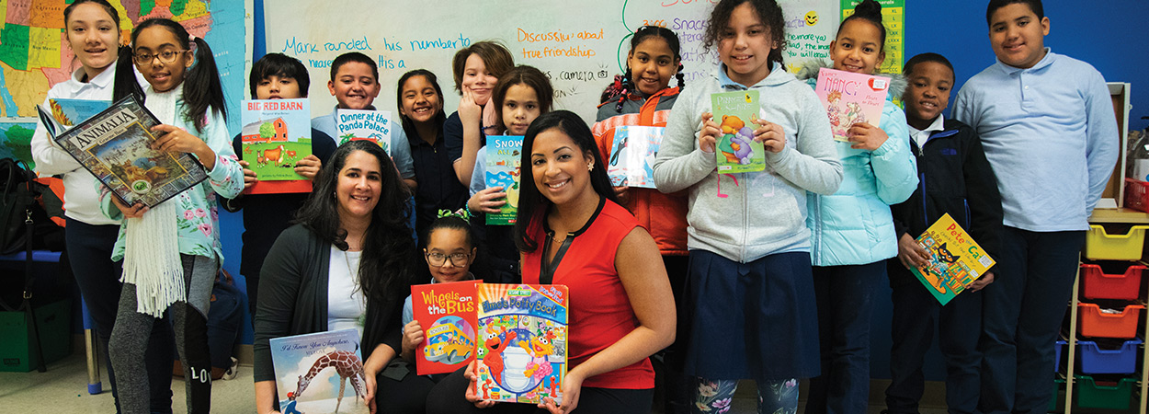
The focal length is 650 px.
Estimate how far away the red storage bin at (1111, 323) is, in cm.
277.7
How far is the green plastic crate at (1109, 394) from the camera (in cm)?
287.3
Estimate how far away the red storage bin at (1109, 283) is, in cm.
277.7
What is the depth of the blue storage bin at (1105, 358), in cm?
281.2
